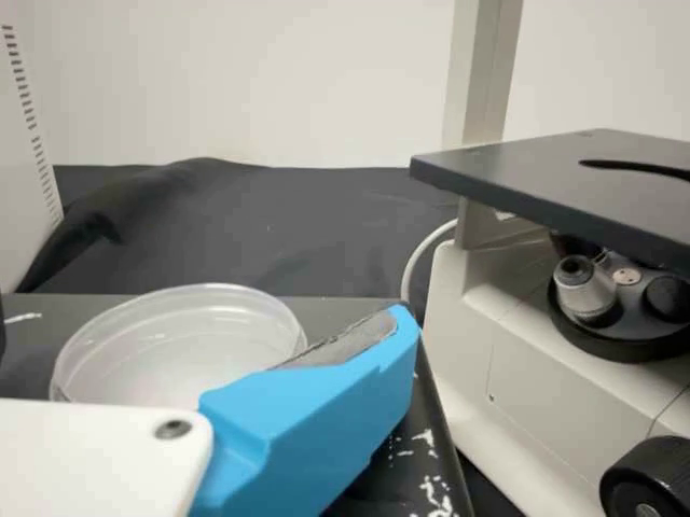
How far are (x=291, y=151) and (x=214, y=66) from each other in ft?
0.789

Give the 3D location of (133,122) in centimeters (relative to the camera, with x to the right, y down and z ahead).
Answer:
(-49.1, -31.3, 109.4)

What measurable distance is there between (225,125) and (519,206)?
977 mm

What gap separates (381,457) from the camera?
0.509 feet

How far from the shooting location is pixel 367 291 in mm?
502

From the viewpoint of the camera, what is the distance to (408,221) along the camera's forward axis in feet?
2.261

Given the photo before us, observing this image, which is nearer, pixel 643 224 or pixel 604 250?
pixel 643 224

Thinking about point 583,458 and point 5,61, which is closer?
point 583,458

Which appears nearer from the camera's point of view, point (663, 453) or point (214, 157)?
point (663, 453)

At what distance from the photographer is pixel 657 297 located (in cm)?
23.1

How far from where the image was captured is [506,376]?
0.288m

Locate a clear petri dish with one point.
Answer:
[174,339]

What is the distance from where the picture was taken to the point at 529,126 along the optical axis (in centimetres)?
98.2

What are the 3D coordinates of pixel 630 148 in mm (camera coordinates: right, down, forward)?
(175, -67, 292)

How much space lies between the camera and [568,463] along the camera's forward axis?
25.9 cm

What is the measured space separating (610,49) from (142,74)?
0.958 metres

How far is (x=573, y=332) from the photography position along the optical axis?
0.249 meters

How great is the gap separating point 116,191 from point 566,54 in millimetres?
849
